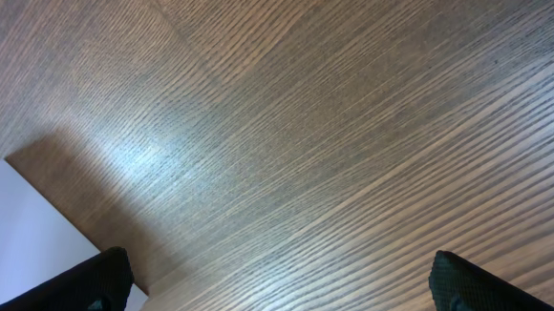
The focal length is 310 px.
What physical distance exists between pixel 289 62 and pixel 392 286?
200 mm

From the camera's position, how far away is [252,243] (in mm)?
269

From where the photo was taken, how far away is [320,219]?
24.9 cm

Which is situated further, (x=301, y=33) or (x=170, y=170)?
(x=170, y=170)

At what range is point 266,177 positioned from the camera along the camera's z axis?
0.24m

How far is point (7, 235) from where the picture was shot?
0.845 ft

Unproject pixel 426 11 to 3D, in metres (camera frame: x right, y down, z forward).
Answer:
(0.092, -0.088, 0.186)

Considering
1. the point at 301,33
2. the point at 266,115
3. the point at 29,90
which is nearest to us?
the point at 301,33

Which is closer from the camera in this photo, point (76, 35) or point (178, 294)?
point (76, 35)

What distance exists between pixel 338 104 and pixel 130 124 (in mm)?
166

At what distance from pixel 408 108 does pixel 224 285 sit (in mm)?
222

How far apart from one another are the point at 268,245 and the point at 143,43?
188mm

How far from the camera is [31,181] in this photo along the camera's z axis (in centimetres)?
29.1

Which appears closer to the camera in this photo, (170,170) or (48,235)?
(170,170)

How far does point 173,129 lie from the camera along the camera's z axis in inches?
9.65

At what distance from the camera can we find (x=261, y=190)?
249 millimetres

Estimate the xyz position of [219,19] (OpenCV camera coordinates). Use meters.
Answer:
(-0.039, -0.093, 0.210)

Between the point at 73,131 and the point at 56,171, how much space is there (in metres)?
0.05

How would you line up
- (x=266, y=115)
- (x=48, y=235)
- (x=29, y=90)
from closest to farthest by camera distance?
(x=266, y=115)
(x=29, y=90)
(x=48, y=235)

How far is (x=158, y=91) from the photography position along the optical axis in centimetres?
23.7

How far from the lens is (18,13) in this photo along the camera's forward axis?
23.6 centimetres

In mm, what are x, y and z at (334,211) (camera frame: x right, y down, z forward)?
(45, 44, 244)

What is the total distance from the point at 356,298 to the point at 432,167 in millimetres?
132
